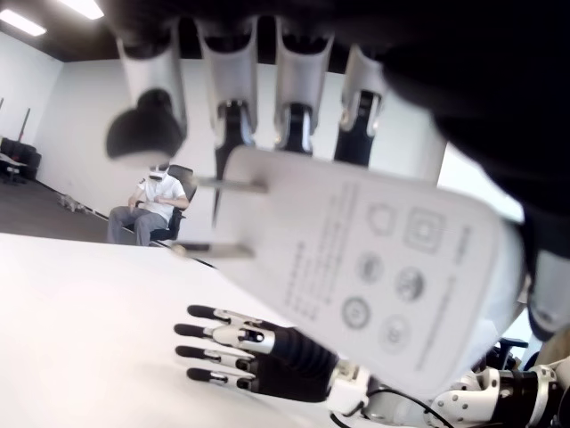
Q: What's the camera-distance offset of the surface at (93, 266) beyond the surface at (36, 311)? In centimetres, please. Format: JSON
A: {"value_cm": 25.3}
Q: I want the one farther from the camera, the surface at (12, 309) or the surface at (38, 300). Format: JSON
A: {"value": "surface at (38, 300)"}
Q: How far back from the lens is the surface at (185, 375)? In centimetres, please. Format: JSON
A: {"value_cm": 33.5}
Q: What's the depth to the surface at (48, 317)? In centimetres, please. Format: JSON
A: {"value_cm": 30.9}
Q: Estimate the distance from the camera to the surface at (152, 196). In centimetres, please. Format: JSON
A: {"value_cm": 335.1}
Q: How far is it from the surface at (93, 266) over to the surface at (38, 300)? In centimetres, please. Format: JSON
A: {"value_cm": 22.8}
